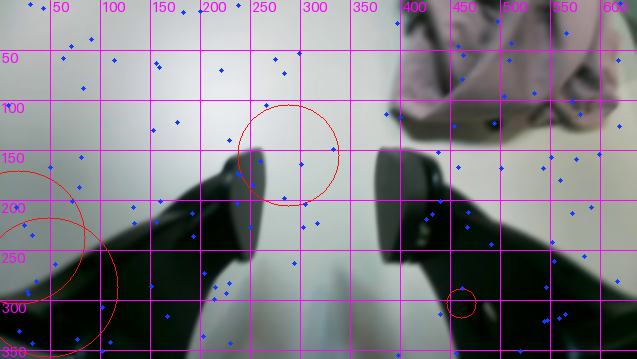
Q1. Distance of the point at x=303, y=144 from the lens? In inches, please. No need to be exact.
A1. The depth is 9 in.

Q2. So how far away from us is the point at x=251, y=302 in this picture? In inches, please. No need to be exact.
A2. Around 8 in.

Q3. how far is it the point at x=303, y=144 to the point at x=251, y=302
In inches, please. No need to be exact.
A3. Somewhere around 5 in.

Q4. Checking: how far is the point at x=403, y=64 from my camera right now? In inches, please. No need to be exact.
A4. Around 10 in.

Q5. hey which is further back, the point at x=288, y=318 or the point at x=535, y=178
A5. That's the point at x=535, y=178.

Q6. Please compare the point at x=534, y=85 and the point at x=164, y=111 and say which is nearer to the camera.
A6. Closer: the point at x=164, y=111

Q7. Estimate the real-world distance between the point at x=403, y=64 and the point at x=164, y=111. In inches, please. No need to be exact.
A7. My estimate is 9 in.

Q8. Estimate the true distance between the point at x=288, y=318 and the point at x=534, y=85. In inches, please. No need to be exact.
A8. approx 12 in

